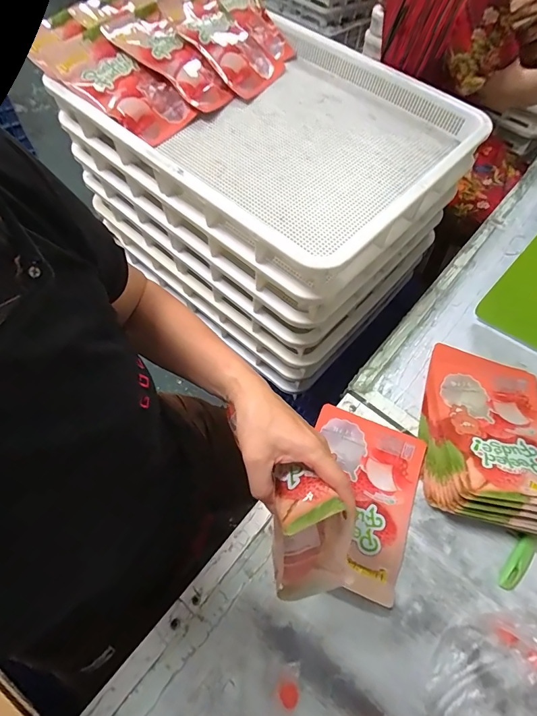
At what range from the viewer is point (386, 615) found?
0.461 meters

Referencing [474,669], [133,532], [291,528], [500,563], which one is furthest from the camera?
[133,532]

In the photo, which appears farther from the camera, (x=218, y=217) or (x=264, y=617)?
(x=218, y=217)

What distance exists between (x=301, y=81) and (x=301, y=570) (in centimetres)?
84.3

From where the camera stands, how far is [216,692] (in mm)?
411

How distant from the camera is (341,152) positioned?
0.668 metres

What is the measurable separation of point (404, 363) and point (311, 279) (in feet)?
0.761

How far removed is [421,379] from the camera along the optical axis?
62.7 cm

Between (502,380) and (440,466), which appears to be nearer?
(440,466)

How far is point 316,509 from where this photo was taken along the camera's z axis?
1.057 feet

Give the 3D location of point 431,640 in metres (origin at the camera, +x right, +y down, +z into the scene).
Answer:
(0.189, 0.329, 0.449)

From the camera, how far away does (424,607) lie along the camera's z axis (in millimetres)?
466

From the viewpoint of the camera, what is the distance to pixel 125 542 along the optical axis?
22.01 inches

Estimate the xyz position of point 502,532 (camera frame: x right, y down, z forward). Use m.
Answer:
(0.314, 0.234, 0.520)

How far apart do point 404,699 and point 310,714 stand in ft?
0.338

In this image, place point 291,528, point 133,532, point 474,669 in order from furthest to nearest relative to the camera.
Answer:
point 133,532 > point 474,669 > point 291,528

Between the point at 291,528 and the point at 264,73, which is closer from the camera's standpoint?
the point at 291,528

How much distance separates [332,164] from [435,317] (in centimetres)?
32.2

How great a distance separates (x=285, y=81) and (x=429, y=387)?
641mm

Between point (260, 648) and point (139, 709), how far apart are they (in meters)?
0.133

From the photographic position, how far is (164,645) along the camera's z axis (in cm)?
42.8

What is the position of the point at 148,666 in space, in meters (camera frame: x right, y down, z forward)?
(-0.130, 0.333, 0.418)

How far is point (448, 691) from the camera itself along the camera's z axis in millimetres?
425
